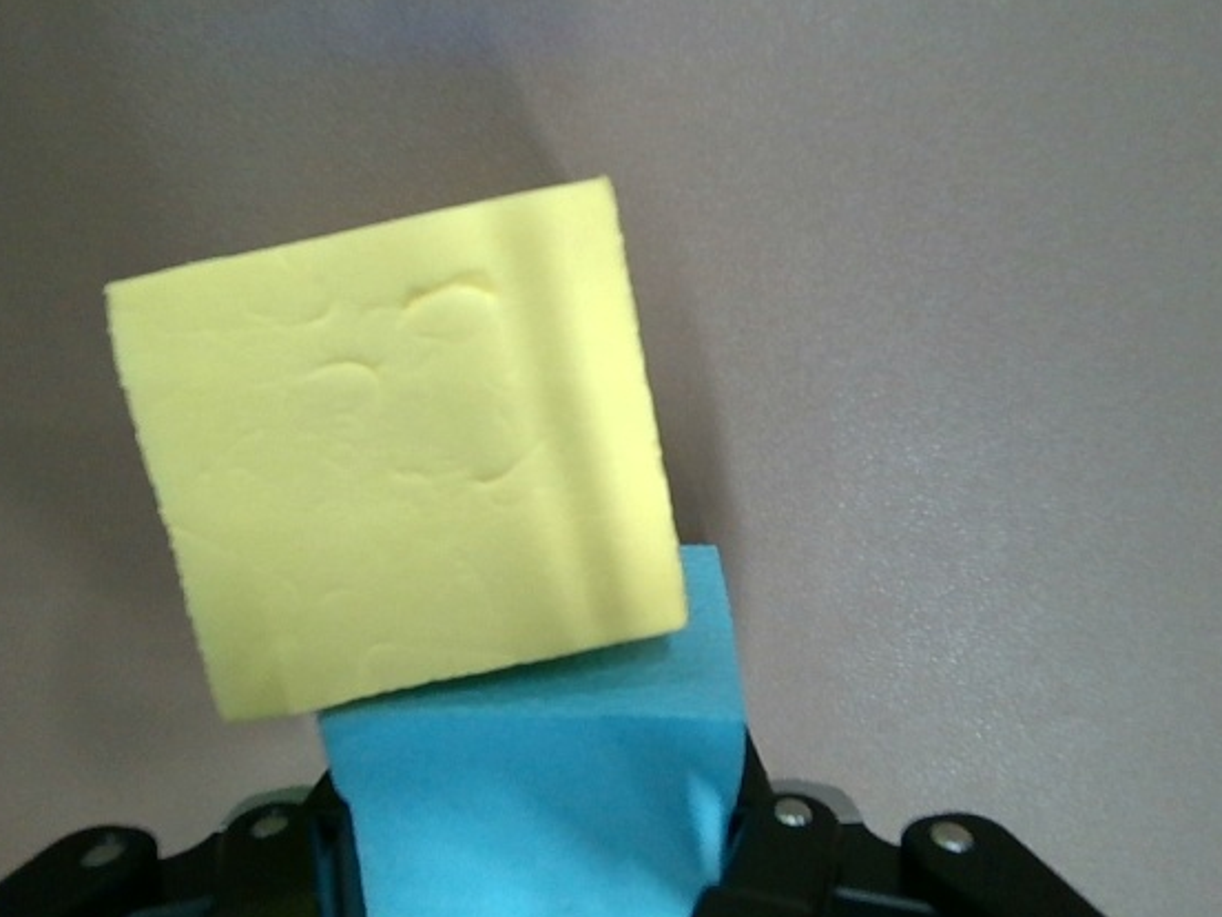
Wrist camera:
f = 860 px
[INFO] estimated depth of the yellow block at (395, 417): 0.102 meters
[INFO] the yellow block at (395, 417) width estimate: 0.060 meters
